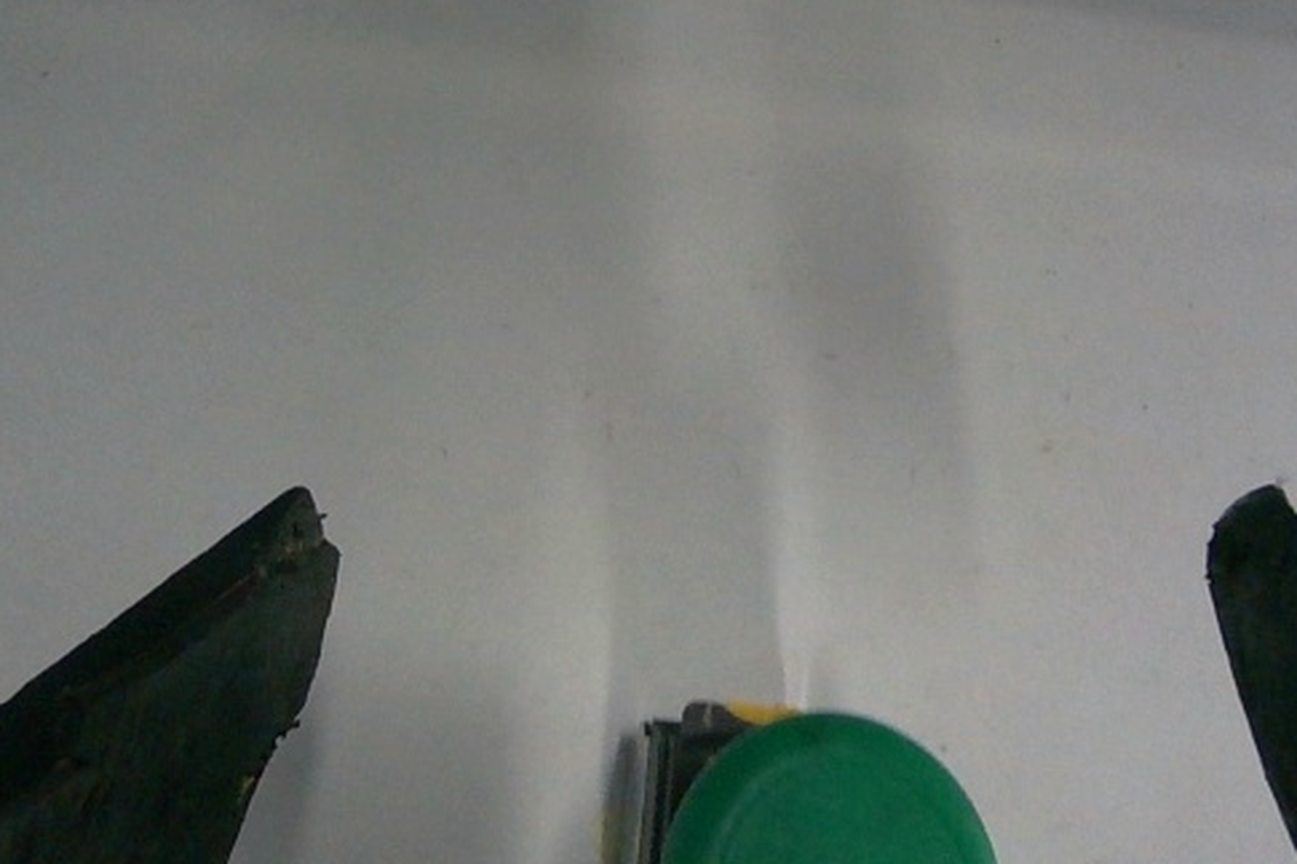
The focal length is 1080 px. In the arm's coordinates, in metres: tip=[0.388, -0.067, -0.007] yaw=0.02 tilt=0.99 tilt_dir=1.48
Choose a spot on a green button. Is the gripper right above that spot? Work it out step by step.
Green button: at (822, 811)
Spot straight below the gripper: (637, 657)
Error right in the image ≈ 0.010 m
Error up in the image ≈ -0.024 m
Image right, in the arm's axes = (cos(yaw), sin(yaw)) = (cos(0.02), sin(0.02)) = (1.000, 0.020)
Image up, in the arm's axes = (-sin(yaw), cos(yaw)) = (-0.020, 1.000)
Move = error right × image right + error up × image up = 0.010 × (1.000, 0.020) + (-0.024) × (-0.020, 1.000) = (0.010, -0.024) m
Goal = tip + move = (0.388, -0.067) + (0.010, -0.024) = (0.398, -0.091) m
Length of the move = √(0.010² + (-0.024)²) = 0.026 m
Lined up (within 0.02 m)? 0.026 ≥ 0.02, so no
